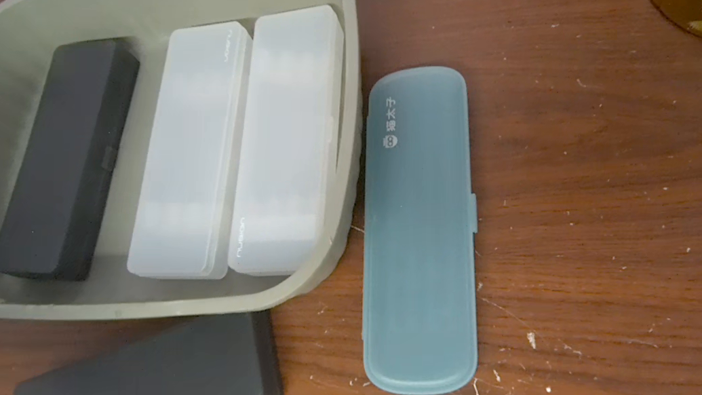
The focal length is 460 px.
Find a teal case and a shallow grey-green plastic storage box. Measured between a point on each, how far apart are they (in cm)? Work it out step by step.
Teal case: pixel (421, 205), depth ≈ 31.6 cm
Shallow grey-green plastic storage box: pixel (141, 1), depth ≈ 38.1 cm
Gap in the image plane ≈ 28.3 cm
Depth gap = 38.1 - 31.6 = 6.5 cm
Straight-line distance = √(gap in the image plane² + depth gap²) = √(28.3² + 6.5²) = 29.0 cm
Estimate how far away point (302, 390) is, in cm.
32.2
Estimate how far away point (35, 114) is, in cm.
43.4
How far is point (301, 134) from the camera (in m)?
0.34
